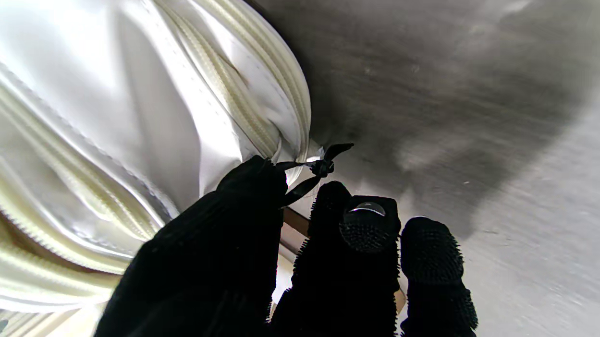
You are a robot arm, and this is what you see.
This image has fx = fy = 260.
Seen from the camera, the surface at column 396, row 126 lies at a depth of 88 mm.
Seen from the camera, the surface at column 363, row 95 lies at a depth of 88 mm.
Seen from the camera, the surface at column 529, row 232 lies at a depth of 83 mm.
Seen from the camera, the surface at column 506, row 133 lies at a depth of 67 mm.
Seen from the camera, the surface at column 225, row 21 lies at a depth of 91 mm.
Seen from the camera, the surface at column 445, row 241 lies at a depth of 91 mm.
